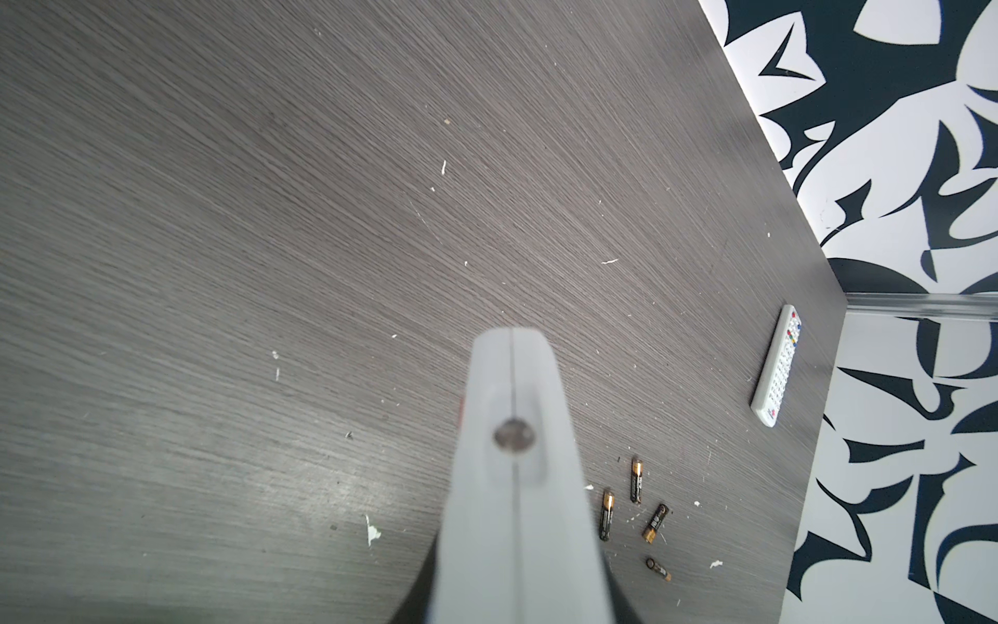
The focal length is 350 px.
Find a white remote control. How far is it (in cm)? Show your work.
Position in the image: (767, 399)
Edge pixels: (761, 420), (795, 311)
Apparent size = √((795 − 761)² + (420 − 311)²) = 114 px
True size ≈ 18.1 cm
Depth = focal length × true size ÷ apparent size = 350 × 18.1 ÷ 114 = 55.6 cm
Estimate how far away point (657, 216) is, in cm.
39.5
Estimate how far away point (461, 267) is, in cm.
26.9
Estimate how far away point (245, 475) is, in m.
0.202
